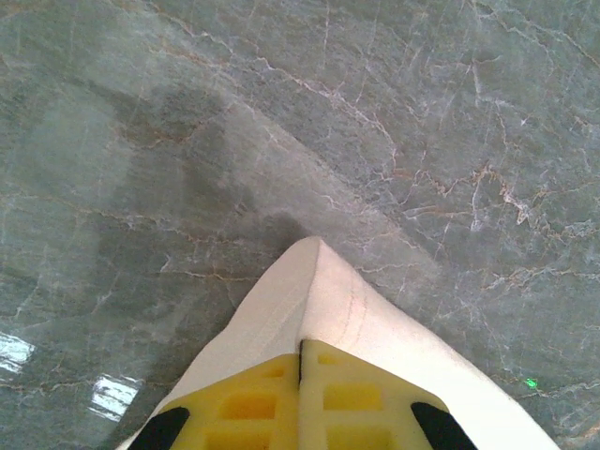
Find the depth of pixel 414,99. roughly 13.3 centimeters
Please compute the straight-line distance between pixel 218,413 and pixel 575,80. roughly 18.4 centimeters
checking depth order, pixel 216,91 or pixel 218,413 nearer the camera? pixel 218,413
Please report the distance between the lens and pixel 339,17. roughly 11.8 centimeters
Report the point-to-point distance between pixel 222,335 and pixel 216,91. roughly 8.3 centimeters
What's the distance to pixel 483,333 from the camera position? roughly 17.3 centimeters
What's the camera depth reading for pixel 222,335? roughly 13.2 centimeters
